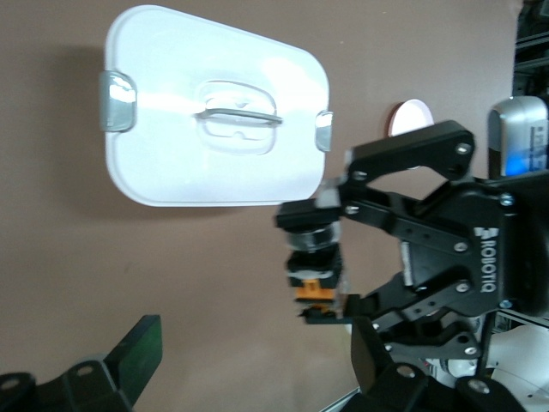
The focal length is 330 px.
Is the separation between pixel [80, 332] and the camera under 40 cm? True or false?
false

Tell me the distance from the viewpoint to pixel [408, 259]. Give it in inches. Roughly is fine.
8

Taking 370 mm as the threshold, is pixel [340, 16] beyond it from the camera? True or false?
true

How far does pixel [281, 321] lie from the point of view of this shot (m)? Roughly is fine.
0.74

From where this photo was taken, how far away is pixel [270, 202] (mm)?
502

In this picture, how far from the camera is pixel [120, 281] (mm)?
540

